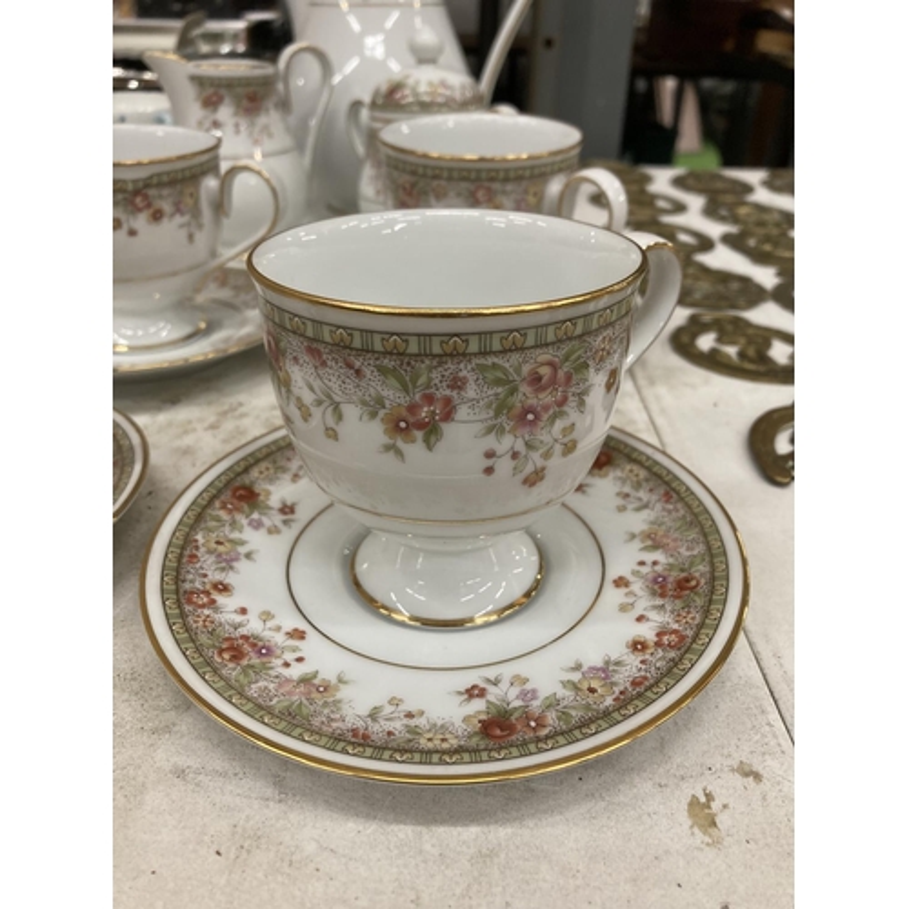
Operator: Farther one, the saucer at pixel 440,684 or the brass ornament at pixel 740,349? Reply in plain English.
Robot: The brass ornament is farther.
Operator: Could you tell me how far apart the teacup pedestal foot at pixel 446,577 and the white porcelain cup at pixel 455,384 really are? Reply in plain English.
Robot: 60mm or so.
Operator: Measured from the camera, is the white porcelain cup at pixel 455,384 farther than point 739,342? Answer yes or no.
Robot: no
